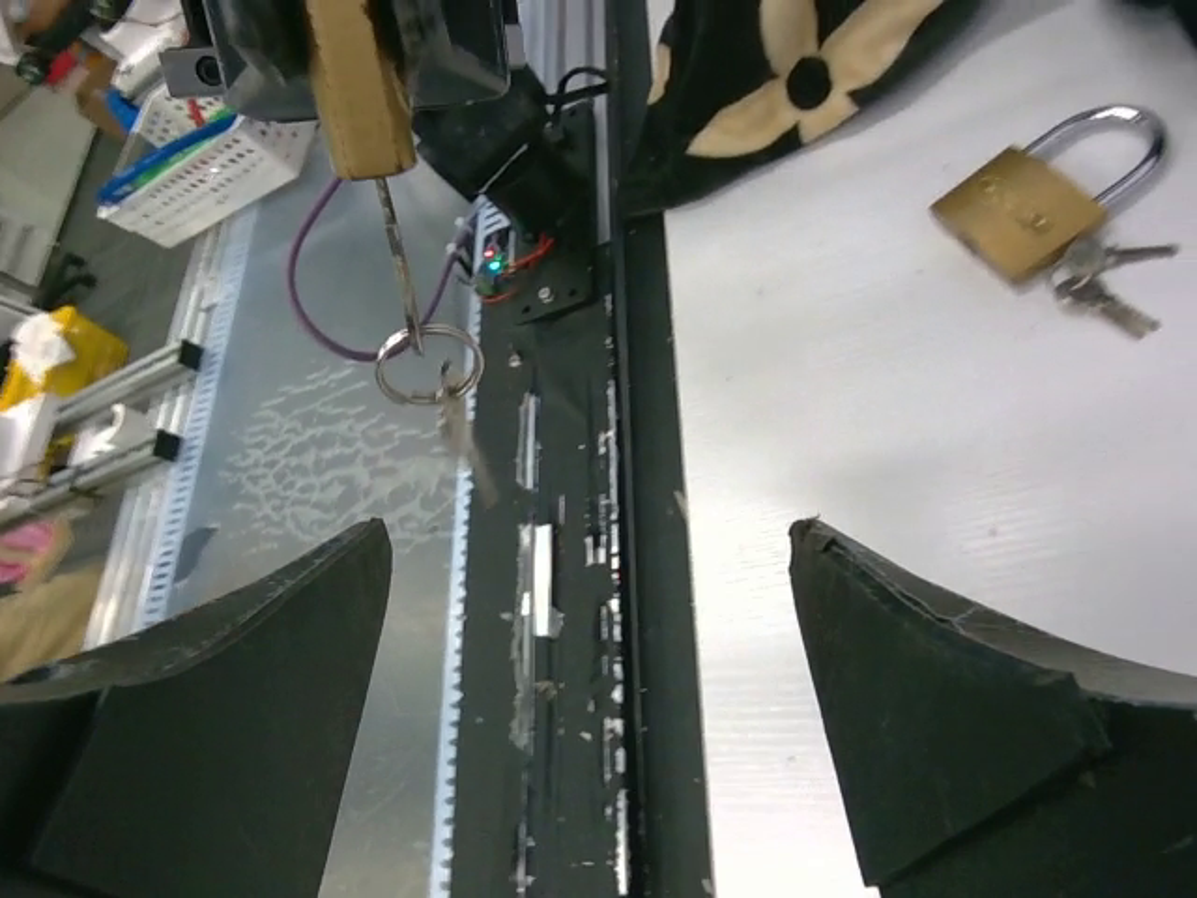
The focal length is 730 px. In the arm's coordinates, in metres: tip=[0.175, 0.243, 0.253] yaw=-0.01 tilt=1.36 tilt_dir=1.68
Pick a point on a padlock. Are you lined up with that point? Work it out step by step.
Padlock: pixel (1016, 214)
Spot straight below the gripper: (847, 680)
Gap right in the image ≈ 0.120 m
Gap up in the image ≈ 0.215 m
Image right, in the arm's axes = (cos(yaw), sin(yaw)) = (cos(-0.01), sin(-0.01)) = (1.000, -0.010)
Image up, in the arm's axes = (-sin(yaw), cos(yaw)) = (0.010, 1.000)
Move = gap right × image right + gap up × image up = 0.120 × (1.000, -0.010) + 0.215 × (0.010, 1.000) = (0.122, 0.214) m
Target = tip + move = (0.175, 0.243) + (0.122, 0.214) = (0.297, 0.457) m
Length of the move = √(0.122² + 0.214²) = 0.246 m
Lined up (within 0.02 m)? 0.246 ≥ 0.02, so no
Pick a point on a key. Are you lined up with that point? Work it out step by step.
Key: pixel (1091, 294)
Spot straight below the gripper: (847, 680)
Gap right in the image ≈ 0.140 m
Gap up in the image ≈ 0.165 m
Image right, in the arm's axes = (cos(yaw), sin(yaw)) = (cos(-0.01), sin(-0.01)) = (1.000, -0.010)
Image up, in the arm's axes = (-sin(yaw), cos(yaw)) = (0.010, 1.000)
Move = gap right × image right + gap up × image up = 0.140 × (1.000, -0.010) + 0.165 × (0.010, 1.000) = (0.142, 0.164) m
Target = tip + move = (0.175, 0.243) + (0.142, 0.164) = (0.317, 0.407) m
Length of the move = √(0.142² + 0.164²) = 0.217 m
Lined up (within 0.02 m)? 0.217 ≥ 0.02, so no
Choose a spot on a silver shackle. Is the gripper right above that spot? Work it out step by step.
Silver shackle: pixel (1108, 116)
Spot straight below the gripper: (847, 680)
Gap right in the image ≈ 0.173 m
Gap up in the image ≈ 0.266 m
Image right, in the arm's axes = (cos(yaw), sin(yaw)) = (cos(-0.01), sin(-0.01)) = (1.000, -0.010)
Image up, in the arm's axes = (-sin(yaw), cos(yaw)) = (0.010, 1.000)
Move = gap right × image right + gap up × image up = 0.173 × (1.000, -0.010) + 0.266 × (0.010, 1.000) = (0.176, 0.264) m
Target = tip + move = (0.175, 0.243) + (0.176, 0.264) = (0.351, 0.507) m
Length of the move = √(0.176² + 0.264²) = 0.317 m
Lined up (within 0.02 m)? 0.317 ≥ 0.02, so no
